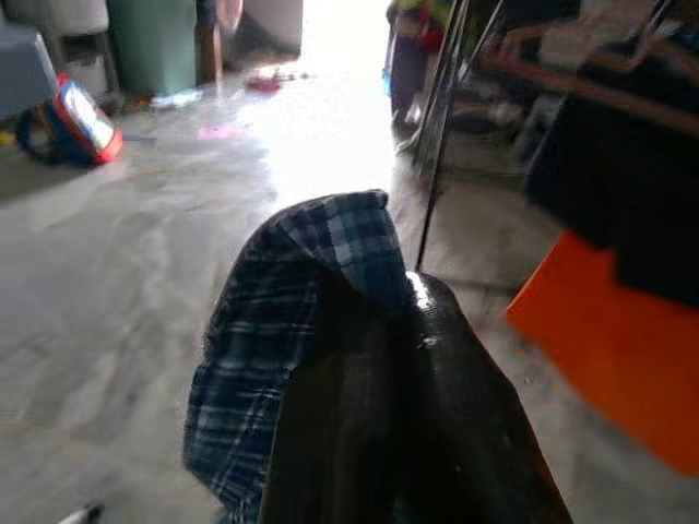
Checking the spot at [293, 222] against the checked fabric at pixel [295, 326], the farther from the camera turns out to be the checked fabric at pixel [295, 326].
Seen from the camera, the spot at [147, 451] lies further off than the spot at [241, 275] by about 711 millimetres.
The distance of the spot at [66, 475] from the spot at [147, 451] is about 136 millimetres.
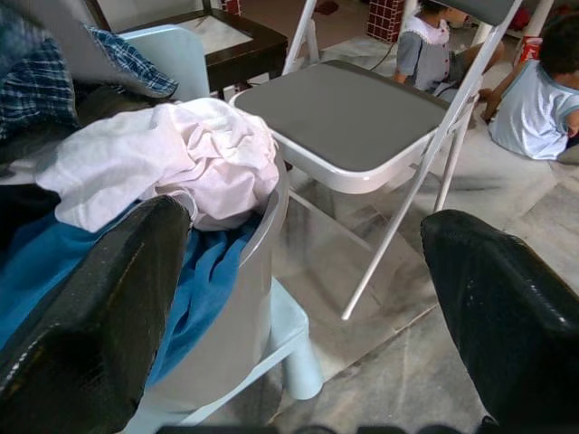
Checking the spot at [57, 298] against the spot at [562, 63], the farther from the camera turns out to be the spot at [562, 63].
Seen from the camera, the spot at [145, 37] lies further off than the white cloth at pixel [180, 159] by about 207 millimetres.
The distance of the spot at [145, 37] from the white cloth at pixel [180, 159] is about 299 millimetres.
